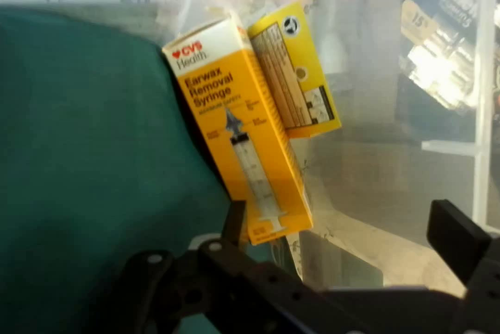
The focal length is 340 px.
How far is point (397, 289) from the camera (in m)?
0.098
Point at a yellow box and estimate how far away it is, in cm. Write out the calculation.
Position in the image: (211, 56)
Endpoints: (198, 28), (292, 232)
Size in the image = sqrt((292 - 198)**2 + (232 - 28)**2) = 225 px
Physical size ~ 13.2 cm
Distance = focal length * physical size / size in the image = 340 * 13.2 / 225 = 19.9 cm
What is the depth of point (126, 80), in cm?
15.4
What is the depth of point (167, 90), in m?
0.185
